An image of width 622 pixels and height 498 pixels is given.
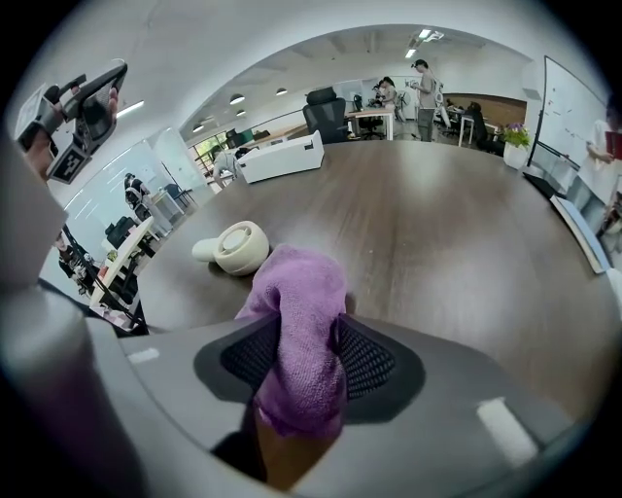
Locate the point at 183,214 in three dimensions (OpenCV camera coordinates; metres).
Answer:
(-3.364, -0.753, 3.095)

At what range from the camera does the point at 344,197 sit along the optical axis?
0.834 feet

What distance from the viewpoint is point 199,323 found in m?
0.153

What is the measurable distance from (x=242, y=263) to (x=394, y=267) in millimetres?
176

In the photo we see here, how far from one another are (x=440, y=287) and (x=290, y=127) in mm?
2687

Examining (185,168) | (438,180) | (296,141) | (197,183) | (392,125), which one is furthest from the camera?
(197,183)

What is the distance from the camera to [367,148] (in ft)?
1.388

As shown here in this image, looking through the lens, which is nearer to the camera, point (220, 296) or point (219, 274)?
point (220, 296)

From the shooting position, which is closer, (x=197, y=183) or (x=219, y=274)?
(x=219, y=274)

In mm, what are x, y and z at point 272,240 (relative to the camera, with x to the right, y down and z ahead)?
(-61, -4, 226)

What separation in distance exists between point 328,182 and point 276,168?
0.185 metres

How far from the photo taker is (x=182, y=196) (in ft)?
11.620

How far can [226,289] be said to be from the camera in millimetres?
182

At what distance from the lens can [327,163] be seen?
39.3cm

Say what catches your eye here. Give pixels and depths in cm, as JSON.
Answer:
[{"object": "fan", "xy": [236, 246], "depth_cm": 16.8}, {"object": "purple cloth", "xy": [300, 321], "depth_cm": 8.8}]

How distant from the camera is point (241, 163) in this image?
1.303ft

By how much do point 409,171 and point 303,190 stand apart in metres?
0.241

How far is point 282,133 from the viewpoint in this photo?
65.91 inches
